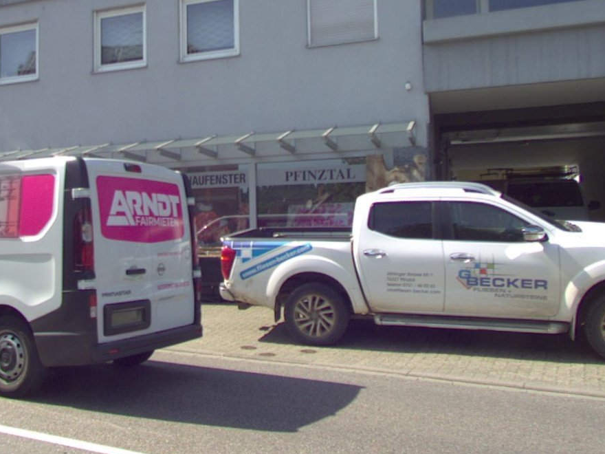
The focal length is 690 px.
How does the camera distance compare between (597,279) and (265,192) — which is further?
(597,279)

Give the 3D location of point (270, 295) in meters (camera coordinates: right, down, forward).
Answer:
(-0.28, 0.54, 5.69)

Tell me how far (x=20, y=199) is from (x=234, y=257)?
1.84 meters

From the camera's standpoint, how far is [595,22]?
439 inches

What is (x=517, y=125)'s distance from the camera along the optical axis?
1380cm

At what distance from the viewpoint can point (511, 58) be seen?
37.6 ft

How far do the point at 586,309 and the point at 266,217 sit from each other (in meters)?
3.69

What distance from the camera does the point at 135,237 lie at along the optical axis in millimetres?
4850

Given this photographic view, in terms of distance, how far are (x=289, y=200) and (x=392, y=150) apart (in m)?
5.92

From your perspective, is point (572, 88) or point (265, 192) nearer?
point (265, 192)

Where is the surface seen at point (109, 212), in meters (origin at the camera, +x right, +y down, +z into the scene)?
(-1.43, -0.10, 4.94)

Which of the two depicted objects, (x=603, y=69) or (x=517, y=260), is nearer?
(x=517, y=260)

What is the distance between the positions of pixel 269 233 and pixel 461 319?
3.14m

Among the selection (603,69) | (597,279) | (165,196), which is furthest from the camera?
(603,69)

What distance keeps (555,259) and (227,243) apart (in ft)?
13.1

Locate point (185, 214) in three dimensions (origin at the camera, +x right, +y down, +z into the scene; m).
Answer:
(-0.81, -0.08, 4.72)

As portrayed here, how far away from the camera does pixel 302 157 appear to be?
12167mm

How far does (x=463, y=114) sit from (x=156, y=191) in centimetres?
992

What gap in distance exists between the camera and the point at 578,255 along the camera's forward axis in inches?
298

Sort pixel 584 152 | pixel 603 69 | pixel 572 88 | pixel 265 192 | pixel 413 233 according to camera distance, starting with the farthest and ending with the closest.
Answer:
1. pixel 584 152
2. pixel 572 88
3. pixel 603 69
4. pixel 413 233
5. pixel 265 192

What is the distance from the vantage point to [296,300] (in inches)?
244

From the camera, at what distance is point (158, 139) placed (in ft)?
41.9

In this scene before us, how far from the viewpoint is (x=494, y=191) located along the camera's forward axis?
801cm
